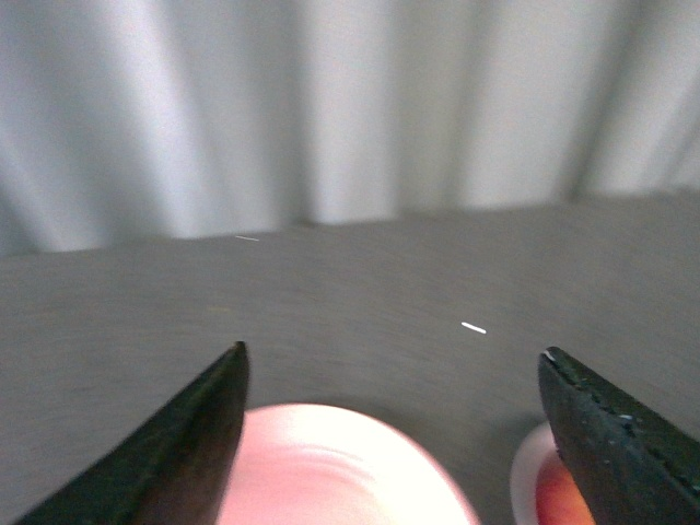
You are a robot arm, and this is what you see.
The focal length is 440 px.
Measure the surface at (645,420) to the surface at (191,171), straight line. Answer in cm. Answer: Close to 45.8cm.
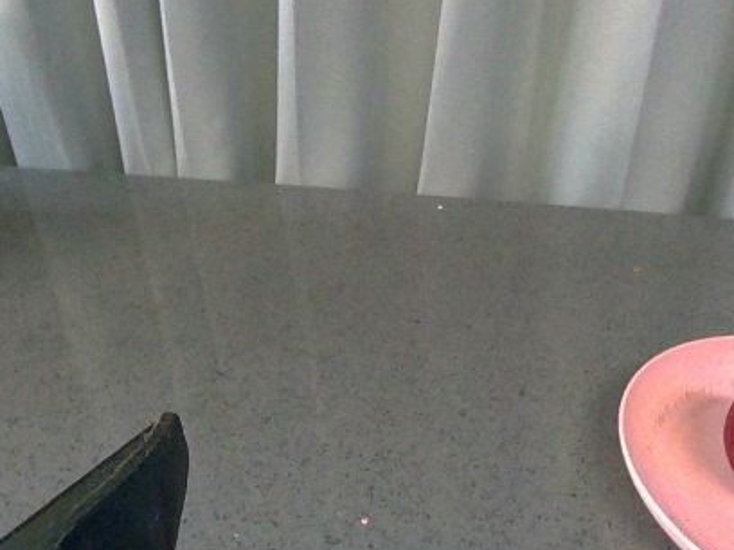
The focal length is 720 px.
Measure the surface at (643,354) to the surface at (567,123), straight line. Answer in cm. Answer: Close to 27.6cm.
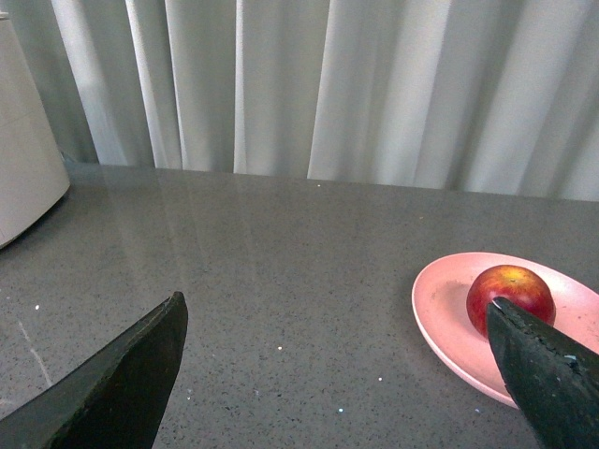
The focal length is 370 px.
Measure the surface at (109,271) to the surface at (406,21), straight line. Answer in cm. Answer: Close to 57.7cm.
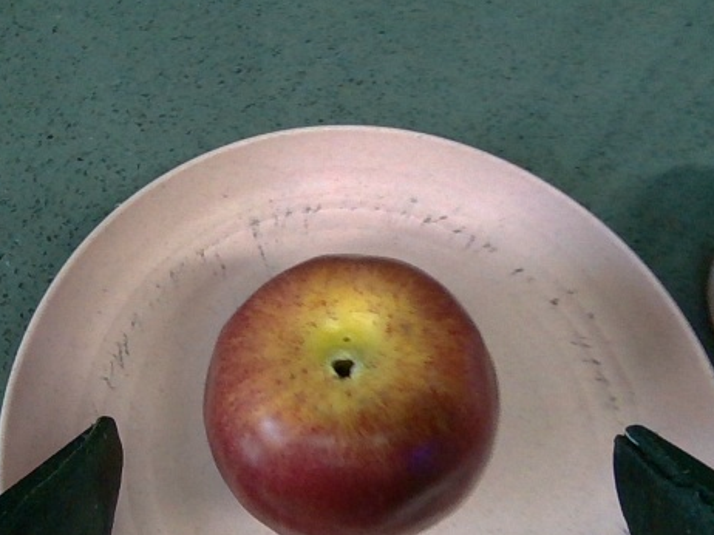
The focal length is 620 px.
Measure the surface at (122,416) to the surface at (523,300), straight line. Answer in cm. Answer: Close to 15.2cm.
